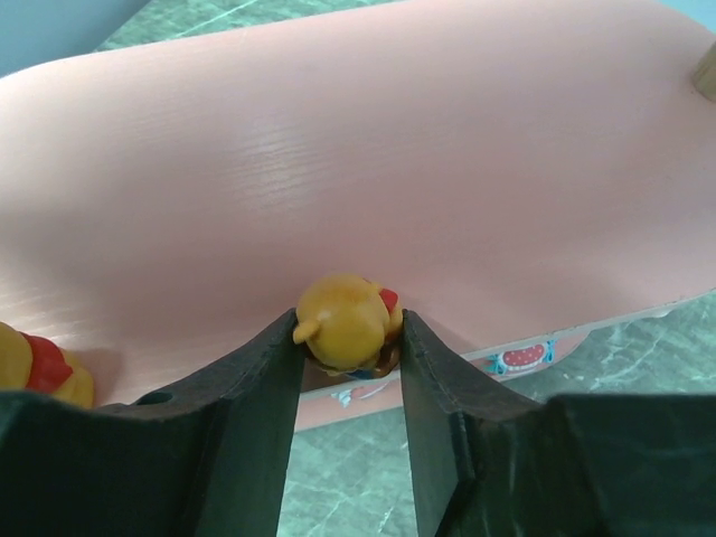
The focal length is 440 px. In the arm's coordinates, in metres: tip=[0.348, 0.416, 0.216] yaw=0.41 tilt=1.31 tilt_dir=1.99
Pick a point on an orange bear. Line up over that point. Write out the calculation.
Orange bear: pixel (347, 322)
Going straight down, the gripper lands at: (350, 320)
Offset right in the picture ~ 0.001 m
Offset up in the picture ~ -0.010 m
Picture right, in the arm's axes = (cos(yaw), sin(yaw)) = (cos(0.41), sin(0.41)) = (0.917, 0.399)
Picture up, in the arm's axes = (-sin(yaw), cos(yaw)) = (-0.399, 0.917)
Move = offset right * picture right + offset up * picture up = 0.001 * (0.917, 0.399) + (-0.010) * (-0.399, 0.917) = (0.005, -0.009) m
New position = tip + move = (0.348, 0.416) + (0.005, -0.009) = (0.353, 0.407) m
Distance to move = sqrt(0.005**2 + (-0.009)**2) = 0.010 m
Lined up to begin with (within 0.02 m)? 0.010 < 0.02, so yes
